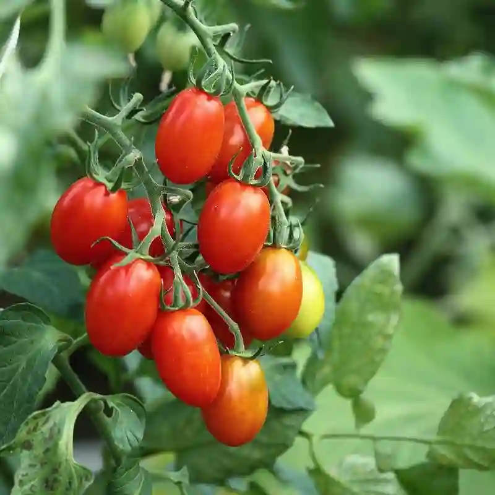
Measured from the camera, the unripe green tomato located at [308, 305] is 21.3 inches away.
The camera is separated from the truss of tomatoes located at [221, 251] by 18.9 inches.
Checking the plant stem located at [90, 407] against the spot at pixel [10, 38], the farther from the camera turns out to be the plant stem located at [90, 407].
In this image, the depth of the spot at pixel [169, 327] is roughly 19.0 inches.
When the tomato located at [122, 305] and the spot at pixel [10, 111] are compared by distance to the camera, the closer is the spot at pixel [10, 111].
